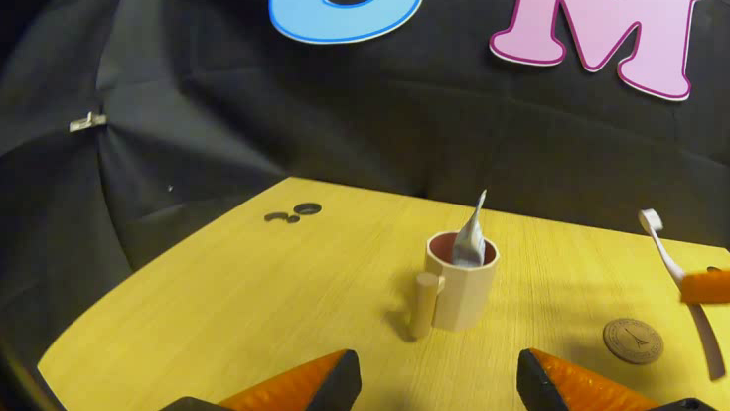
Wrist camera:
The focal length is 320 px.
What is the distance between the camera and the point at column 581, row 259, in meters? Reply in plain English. The point at column 581, row 259 lies at roughly 0.414 m from the camera.
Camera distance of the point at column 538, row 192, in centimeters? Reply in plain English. The camera is separated from the point at column 538, row 192 by 51.4 cm.
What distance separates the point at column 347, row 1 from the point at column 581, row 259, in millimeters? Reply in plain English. As the crow flies, the point at column 347, row 1 to the point at column 581, row 259 is 621 mm.
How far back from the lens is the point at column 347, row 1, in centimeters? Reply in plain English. From where the picture was taken, the point at column 347, row 1 is about 42.7 cm away.
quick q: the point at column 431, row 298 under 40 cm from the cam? yes
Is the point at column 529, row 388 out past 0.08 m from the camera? yes
